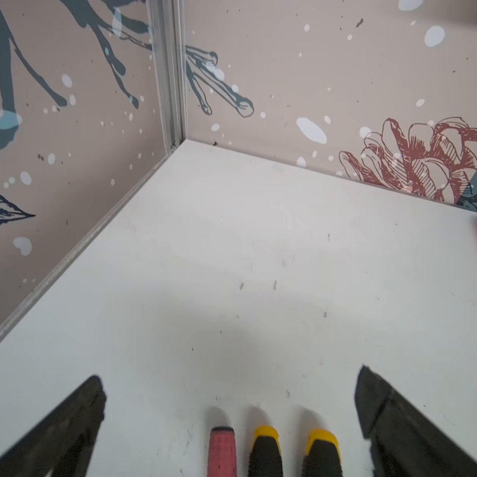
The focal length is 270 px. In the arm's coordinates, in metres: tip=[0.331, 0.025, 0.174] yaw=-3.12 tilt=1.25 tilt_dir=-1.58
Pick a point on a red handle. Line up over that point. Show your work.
Red handle: at (222, 450)
Going straight down, the gripper lands at: (216, 453)
Gap right in the image: about 0.004 m
Gap up in the image: about 0.002 m
Image right, in the arm's axes = (cos(yaw), sin(yaw)) = (cos(-3.12), sin(-3.12)) = (-1.000, -0.022)
Image up, in the arm's axes = (-sin(yaw), cos(yaw)) = (0.022, -1.000)
Move = gap right * image right + gap up * image up = 0.004 * (-1.000, -0.022) + 0.002 * (0.022, -1.000) = (-0.004, -0.002) m
Target = tip + move = (0.331, 0.025) + (-0.004, -0.002) = (0.327, 0.023) m
Distance to move = sqrt((-0.004)^2 + (-0.002)^2) = 0.004 m
Already lined up (within 0.02 m)? 0.004 < 0.02, so yes
